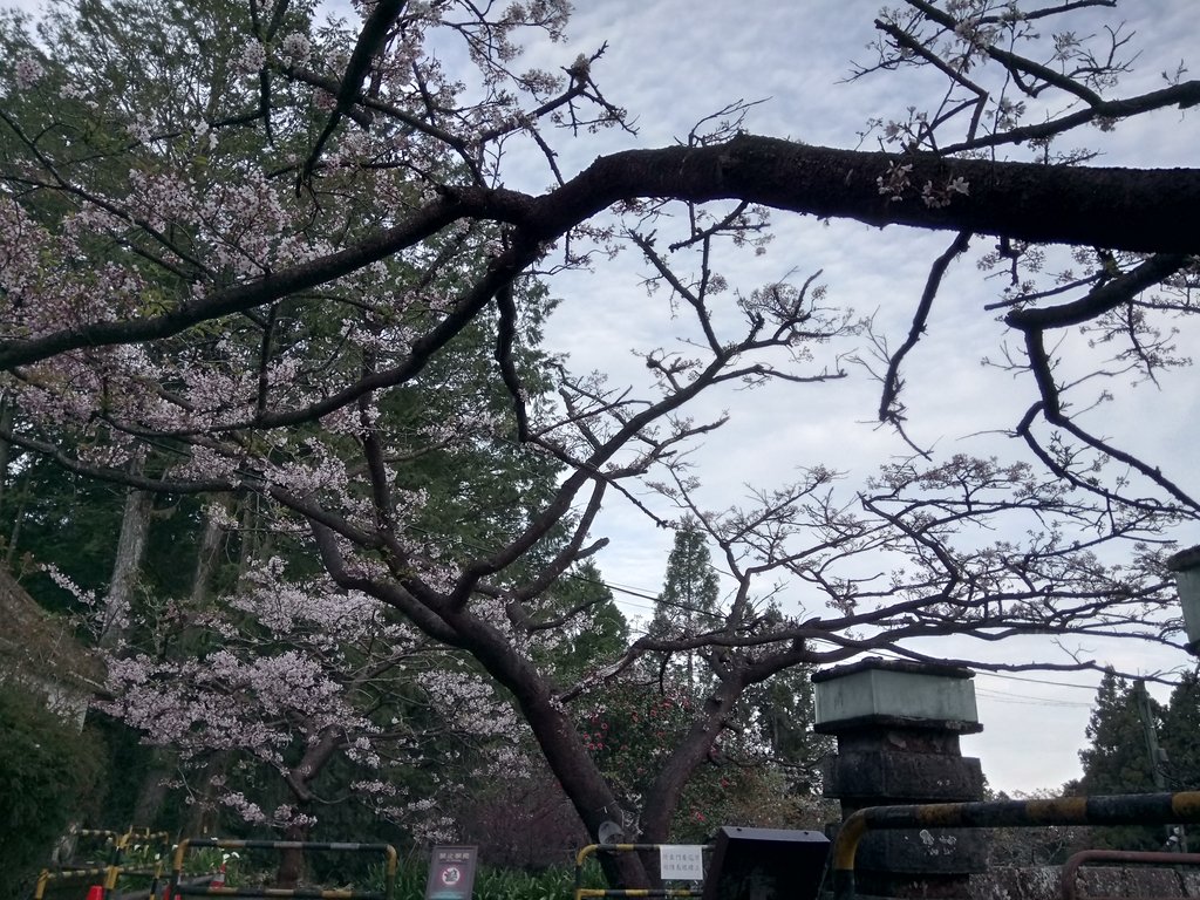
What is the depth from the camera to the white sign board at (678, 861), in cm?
686.3
